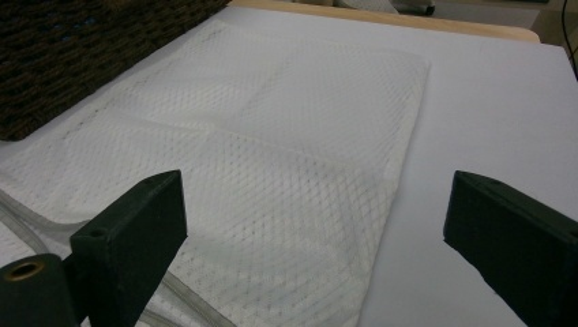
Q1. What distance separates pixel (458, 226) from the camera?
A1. 90mm

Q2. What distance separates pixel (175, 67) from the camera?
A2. 329mm

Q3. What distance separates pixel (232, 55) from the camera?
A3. 344mm

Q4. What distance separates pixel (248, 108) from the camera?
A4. 270mm

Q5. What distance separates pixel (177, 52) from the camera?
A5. 355mm

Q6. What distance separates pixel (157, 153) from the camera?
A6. 236mm

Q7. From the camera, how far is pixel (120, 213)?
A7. 67mm

